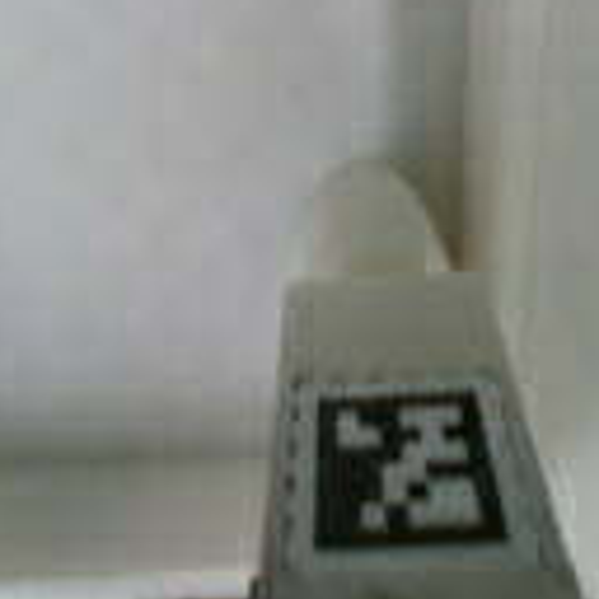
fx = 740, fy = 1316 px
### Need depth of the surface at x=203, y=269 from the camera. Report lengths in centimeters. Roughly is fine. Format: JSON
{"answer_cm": 15}

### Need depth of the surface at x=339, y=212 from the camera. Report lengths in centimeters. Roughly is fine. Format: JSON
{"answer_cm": 14}

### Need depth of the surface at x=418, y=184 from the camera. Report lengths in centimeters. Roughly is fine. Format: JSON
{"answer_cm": 15}

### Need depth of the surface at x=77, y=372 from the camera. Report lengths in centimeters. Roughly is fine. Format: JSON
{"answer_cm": 15}

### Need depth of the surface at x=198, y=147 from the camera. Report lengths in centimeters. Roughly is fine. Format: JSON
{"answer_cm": 14}

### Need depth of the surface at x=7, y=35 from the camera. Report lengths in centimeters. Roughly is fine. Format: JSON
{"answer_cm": 14}

